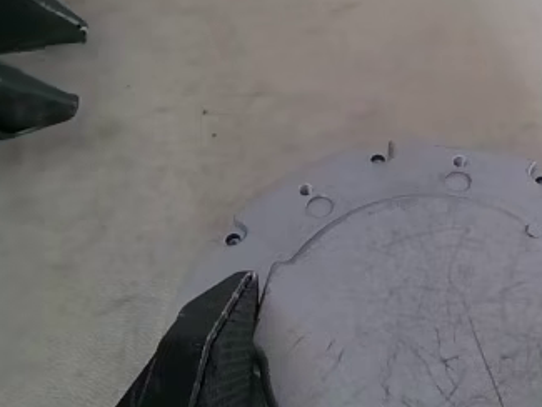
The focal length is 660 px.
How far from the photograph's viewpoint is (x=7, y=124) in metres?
0.166

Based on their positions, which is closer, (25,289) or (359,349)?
(359,349)

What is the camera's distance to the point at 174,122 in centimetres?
17.8

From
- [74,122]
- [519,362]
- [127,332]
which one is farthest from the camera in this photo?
[74,122]

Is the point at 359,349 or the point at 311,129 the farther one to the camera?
the point at 311,129

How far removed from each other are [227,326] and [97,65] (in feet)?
0.402

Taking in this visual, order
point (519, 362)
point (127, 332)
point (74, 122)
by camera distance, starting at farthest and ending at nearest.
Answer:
point (74, 122) > point (127, 332) > point (519, 362)

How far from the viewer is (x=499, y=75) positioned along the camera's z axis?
0.560ft

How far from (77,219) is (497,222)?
101 millimetres

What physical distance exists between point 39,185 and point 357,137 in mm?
80

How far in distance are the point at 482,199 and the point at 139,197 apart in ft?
0.284

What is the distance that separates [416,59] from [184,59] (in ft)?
0.213

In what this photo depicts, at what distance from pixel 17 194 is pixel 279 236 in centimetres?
8.3

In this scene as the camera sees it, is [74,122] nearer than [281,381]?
No

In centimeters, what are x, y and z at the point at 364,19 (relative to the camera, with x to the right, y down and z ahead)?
(2.8, -5.4, 19.0)

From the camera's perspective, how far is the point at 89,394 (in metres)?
0.139

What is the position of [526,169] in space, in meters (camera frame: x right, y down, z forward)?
(0.047, -0.006, 0.117)

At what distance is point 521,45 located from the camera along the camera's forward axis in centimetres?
17.6

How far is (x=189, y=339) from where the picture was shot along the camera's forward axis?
87 millimetres

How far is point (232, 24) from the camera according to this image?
19.7 cm

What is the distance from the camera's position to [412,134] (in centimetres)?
16.5

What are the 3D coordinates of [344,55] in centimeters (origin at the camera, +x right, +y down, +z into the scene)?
(2.1, -4.2, 18.4)

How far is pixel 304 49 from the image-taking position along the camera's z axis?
0.187 metres
